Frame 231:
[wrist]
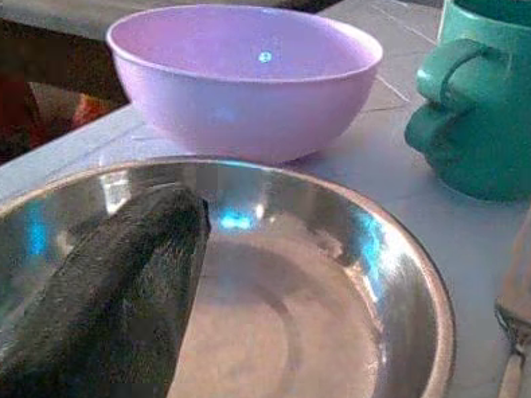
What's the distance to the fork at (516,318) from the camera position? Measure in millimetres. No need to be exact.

about 204 millimeters

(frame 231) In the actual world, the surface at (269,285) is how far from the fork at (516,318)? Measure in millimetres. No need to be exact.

about 96 millimeters

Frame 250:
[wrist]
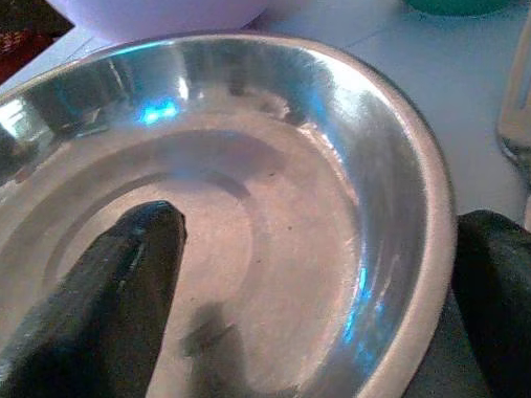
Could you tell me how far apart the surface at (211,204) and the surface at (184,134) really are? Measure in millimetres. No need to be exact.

about 35 millimeters

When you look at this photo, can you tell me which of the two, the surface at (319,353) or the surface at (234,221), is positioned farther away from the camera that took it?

the surface at (234,221)

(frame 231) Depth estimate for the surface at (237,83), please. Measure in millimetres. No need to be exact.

about 225 millimeters

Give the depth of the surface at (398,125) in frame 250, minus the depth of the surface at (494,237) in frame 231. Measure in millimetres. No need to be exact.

-152 millimeters

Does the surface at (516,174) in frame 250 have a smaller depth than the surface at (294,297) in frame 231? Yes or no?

yes

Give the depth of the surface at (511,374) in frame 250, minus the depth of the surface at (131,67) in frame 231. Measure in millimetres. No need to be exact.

-186 millimeters

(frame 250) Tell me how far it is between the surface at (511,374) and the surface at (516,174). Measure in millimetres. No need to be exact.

about 69 millimeters

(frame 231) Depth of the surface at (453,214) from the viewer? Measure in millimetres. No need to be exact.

about 268 millimeters

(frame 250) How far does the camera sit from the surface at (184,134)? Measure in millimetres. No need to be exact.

about 162 millimeters

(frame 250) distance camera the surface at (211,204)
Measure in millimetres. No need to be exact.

about 143 millimeters

